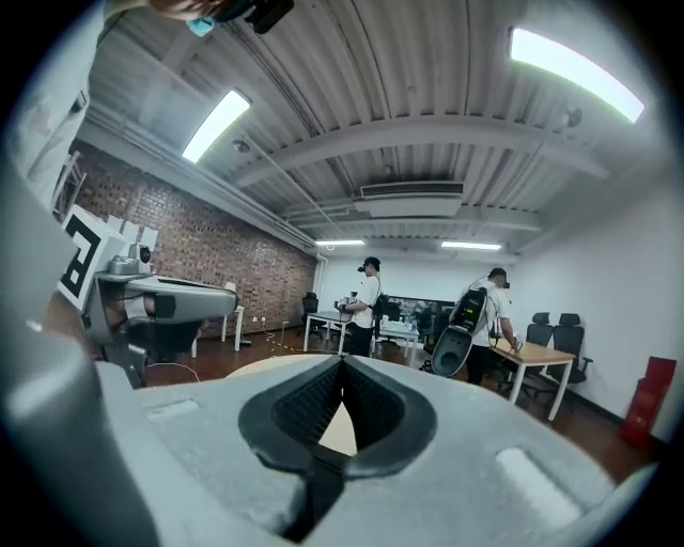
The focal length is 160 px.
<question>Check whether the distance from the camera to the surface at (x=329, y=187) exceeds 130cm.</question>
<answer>Yes</answer>
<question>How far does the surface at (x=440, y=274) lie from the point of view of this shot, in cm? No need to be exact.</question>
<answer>410</answer>
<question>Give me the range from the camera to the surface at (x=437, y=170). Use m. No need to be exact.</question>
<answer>1.83</answer>
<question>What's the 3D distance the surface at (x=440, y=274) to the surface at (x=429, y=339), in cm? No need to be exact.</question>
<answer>209</answer>
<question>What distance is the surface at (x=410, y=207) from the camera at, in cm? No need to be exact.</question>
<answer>232</answer>
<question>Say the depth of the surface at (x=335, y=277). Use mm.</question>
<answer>5188</answer>
